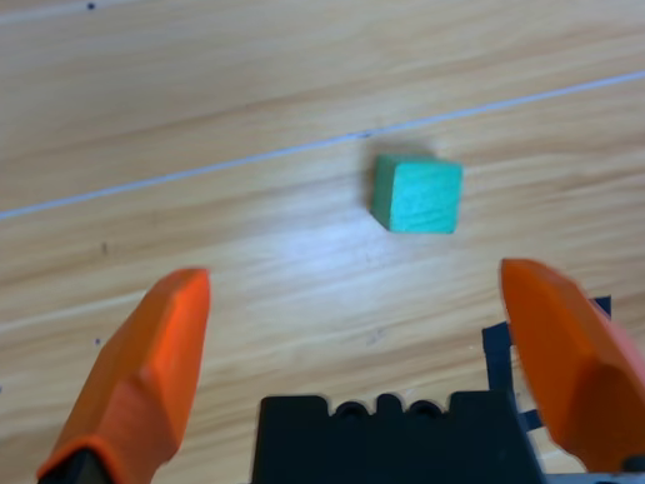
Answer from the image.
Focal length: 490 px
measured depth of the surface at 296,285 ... 32 centimetres
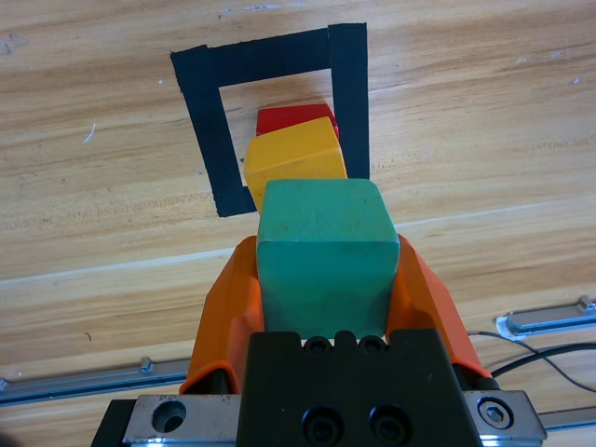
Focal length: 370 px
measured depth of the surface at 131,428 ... 7 centimetres
